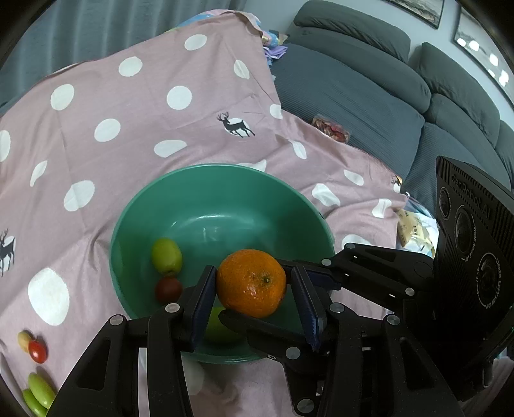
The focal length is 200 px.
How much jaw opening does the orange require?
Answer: 0.041 metres
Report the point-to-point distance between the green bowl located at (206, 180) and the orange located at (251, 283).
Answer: 0.166 metres
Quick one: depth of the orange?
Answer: 0.100 metres
